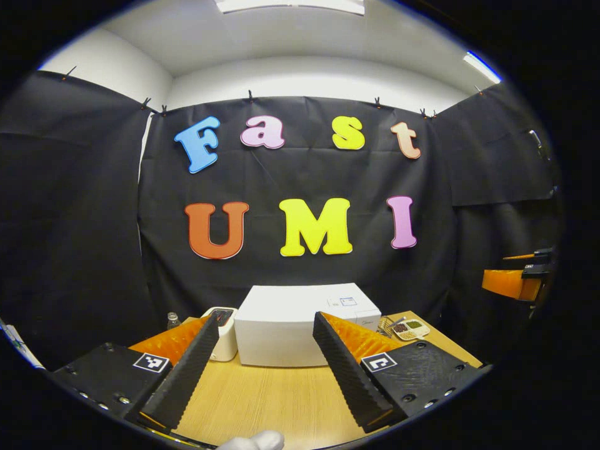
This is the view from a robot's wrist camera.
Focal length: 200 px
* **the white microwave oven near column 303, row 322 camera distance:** 43.2 cm.
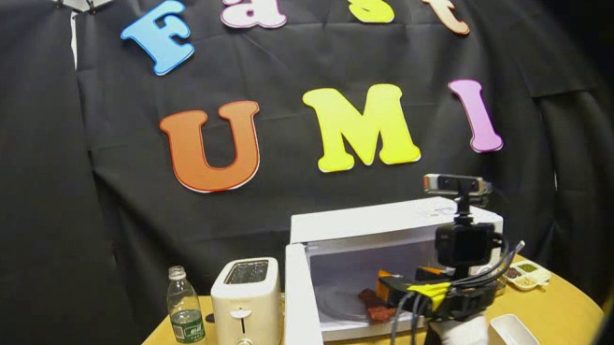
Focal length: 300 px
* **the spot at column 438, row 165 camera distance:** 93.4 cm.
